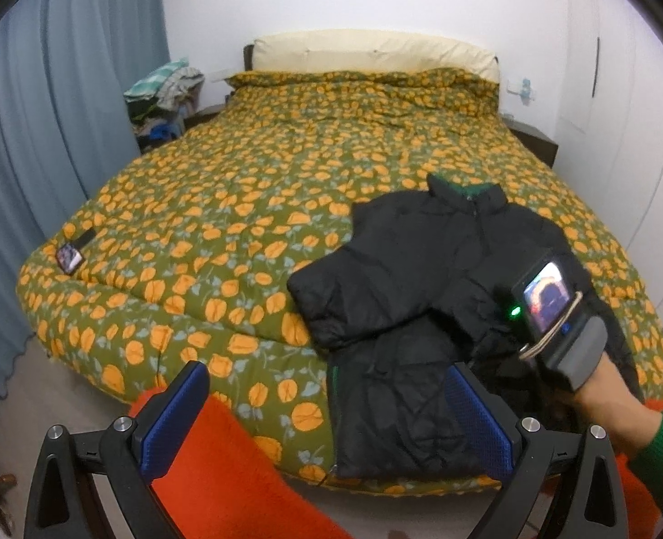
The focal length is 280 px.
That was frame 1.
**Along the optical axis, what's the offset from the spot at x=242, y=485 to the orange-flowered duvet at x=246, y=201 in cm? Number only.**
43.3

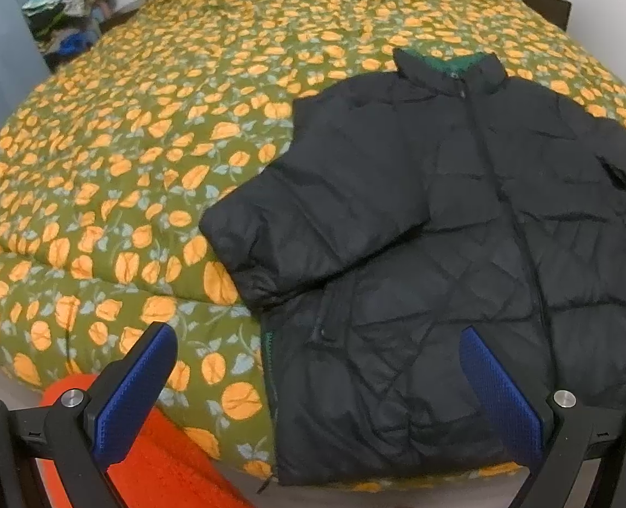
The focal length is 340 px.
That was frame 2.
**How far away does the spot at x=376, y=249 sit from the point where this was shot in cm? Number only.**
29.9

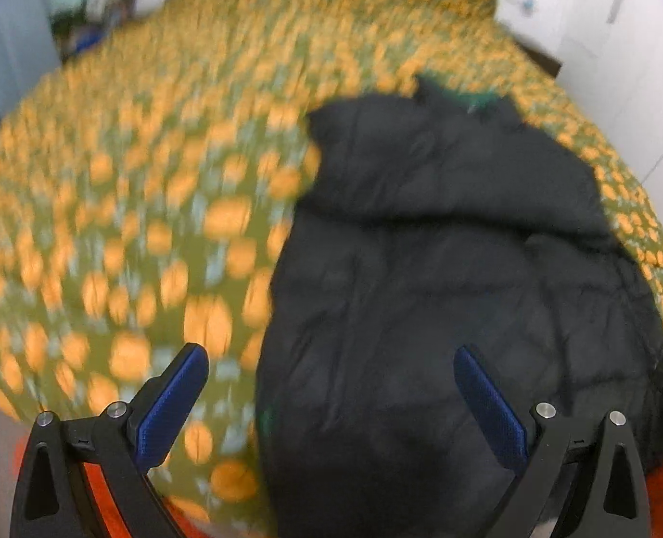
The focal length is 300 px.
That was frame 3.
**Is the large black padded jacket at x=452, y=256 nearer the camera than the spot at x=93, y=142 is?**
Yes

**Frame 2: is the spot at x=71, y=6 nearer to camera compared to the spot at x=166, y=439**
No

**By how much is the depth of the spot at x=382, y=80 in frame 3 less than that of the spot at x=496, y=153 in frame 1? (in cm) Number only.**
44.1

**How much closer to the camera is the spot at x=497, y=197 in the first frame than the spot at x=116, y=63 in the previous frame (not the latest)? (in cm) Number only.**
21.4

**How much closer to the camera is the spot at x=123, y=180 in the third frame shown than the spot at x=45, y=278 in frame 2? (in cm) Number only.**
5.5

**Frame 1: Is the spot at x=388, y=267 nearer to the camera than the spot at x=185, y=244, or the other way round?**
spot at x=388, y=267

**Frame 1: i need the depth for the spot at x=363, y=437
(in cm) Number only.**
23.4

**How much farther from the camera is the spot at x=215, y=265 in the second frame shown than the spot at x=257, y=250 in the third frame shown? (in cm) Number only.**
8.6

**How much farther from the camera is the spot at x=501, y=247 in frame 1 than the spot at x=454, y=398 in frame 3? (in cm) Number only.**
27.4

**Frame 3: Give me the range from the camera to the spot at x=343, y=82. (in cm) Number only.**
43.1

